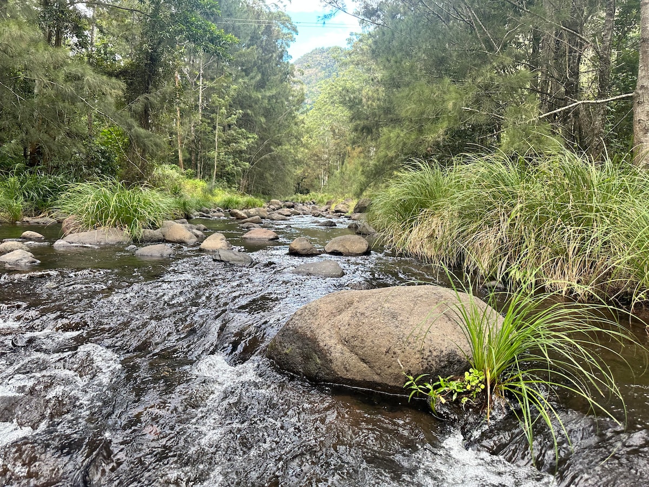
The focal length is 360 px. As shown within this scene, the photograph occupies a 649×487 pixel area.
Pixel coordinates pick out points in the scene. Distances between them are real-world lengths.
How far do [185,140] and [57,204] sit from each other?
548 inches

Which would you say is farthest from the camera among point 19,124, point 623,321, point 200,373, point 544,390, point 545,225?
point 19,124

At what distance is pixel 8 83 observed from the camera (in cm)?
923

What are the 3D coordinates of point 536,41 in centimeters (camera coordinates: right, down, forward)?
(486, -464, 829)

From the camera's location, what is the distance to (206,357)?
2787 millimetres

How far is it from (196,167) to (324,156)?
19928mm

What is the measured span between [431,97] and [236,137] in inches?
748

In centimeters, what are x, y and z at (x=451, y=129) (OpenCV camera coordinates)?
(285, -257, 811)

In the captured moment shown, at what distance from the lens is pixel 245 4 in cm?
2794

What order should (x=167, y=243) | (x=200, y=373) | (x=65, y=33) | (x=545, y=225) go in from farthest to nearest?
(x=65, y=33)
(x=167, y=243)
(x=545, y=225)
(x=200, y=373)

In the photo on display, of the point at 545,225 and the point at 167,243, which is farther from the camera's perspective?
the point at 167,243

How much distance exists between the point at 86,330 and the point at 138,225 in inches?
192

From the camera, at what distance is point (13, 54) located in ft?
28.7

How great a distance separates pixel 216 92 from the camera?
2330 cm

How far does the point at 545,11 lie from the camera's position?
264 inches

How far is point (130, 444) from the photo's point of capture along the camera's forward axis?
1820 millimetres

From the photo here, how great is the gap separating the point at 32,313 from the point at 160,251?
2.94m

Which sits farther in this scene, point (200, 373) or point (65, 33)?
point (65, 33)

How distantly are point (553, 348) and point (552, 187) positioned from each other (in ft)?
8.36

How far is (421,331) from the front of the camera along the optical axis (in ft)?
7.64

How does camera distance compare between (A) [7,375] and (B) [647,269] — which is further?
(B) [647,269]

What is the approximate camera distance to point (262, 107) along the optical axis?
1089 inches

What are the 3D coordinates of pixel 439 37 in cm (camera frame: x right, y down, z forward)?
(299, -535, 936)
